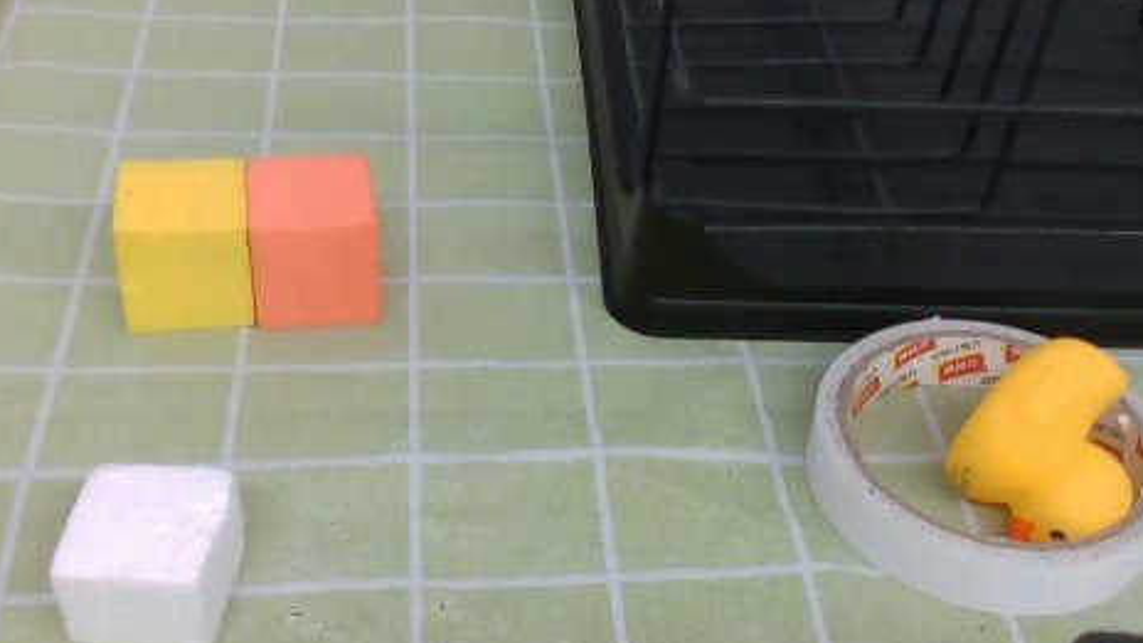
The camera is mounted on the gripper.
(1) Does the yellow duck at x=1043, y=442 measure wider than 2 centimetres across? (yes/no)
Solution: Yes
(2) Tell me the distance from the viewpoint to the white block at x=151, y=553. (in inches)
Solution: 13.5 inches
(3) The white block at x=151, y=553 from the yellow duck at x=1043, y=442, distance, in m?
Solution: 0.224 metres
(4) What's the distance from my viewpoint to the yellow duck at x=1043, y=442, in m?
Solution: 0.388 metres
